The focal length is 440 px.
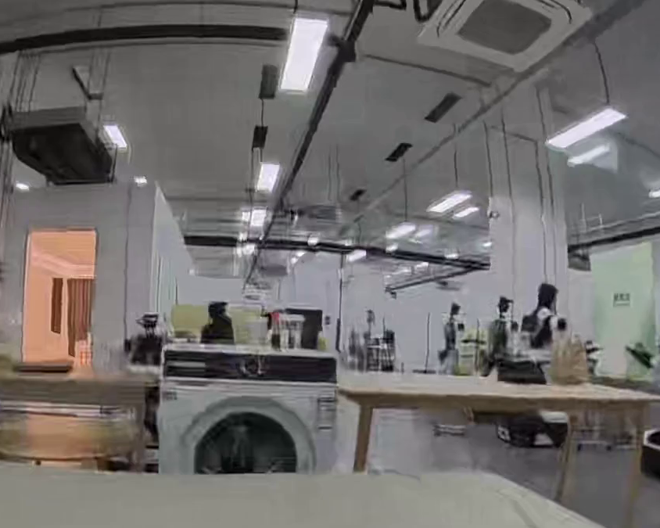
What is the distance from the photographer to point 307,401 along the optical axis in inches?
55.04

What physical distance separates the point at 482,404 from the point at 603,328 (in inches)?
162.27

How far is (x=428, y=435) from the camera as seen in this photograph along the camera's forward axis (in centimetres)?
425.3

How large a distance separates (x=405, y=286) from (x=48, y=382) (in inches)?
318.13

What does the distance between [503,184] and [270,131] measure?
4.704 meters

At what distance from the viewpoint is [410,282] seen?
8.964 meters

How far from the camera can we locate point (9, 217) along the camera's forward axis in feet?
18.129

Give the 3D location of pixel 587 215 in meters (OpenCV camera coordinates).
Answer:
(6.191, -1.452, 9.838)

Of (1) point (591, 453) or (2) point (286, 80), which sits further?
(2) point (286, 80)

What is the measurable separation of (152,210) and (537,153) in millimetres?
6098

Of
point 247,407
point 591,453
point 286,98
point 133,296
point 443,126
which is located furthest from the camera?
point 443,126

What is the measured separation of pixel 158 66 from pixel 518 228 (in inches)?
236.38

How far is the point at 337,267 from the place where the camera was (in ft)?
28.906

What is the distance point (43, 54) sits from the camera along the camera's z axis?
17.876 feet

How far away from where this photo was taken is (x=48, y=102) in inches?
241.99

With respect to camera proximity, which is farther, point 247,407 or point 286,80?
point 286,80

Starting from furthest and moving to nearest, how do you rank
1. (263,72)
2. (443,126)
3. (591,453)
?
(443,126)
(263,72)
(591,453)

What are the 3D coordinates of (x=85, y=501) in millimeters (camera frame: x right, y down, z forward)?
(-438, 425, 639)

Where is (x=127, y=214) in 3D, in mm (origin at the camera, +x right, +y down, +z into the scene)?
(-2889, -823, 6084)

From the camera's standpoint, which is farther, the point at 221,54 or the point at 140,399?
the point at 221,54

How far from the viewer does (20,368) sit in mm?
1350

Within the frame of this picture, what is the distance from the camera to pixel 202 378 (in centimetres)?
132.4

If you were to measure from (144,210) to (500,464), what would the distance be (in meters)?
5.588
